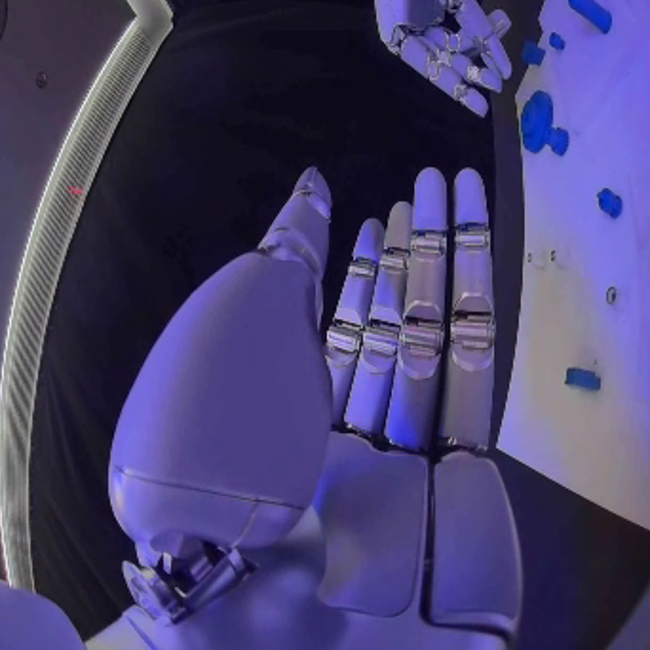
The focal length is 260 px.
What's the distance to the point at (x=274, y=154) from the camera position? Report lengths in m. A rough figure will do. 0.61 metres.
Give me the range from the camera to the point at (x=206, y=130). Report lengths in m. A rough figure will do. 0.67 metres.
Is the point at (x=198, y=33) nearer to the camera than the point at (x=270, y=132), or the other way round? The point at (x=270, y=132).
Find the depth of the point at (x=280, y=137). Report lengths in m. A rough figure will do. 0.62 metres.
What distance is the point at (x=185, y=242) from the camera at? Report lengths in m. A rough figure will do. 0.63 metres.
